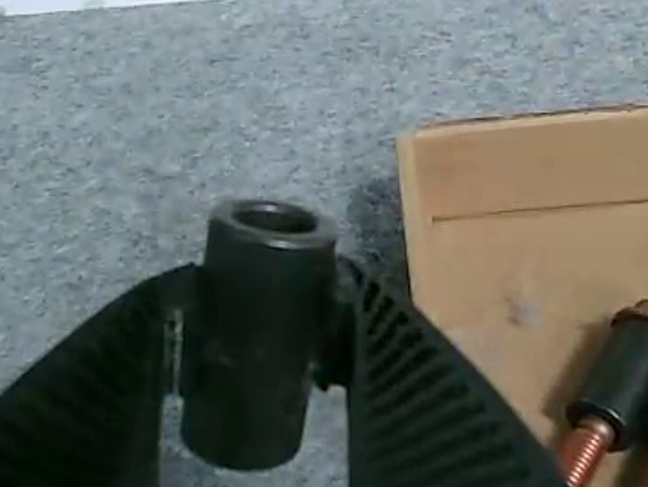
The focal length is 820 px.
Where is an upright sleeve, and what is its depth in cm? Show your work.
Location: (253, 353)
Endpoints: (182, 324), (329, 347)
Apparent size = √((329 - 182)² + (347 - 324)²) = 149 px
Physical size ≈ 2.2 cm
Depth = focal length · physical size / apparent size = 820 · 2.2 / 149 = 12.1 cm
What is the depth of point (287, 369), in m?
0.12
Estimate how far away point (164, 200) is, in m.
0.33
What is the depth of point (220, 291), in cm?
11.9
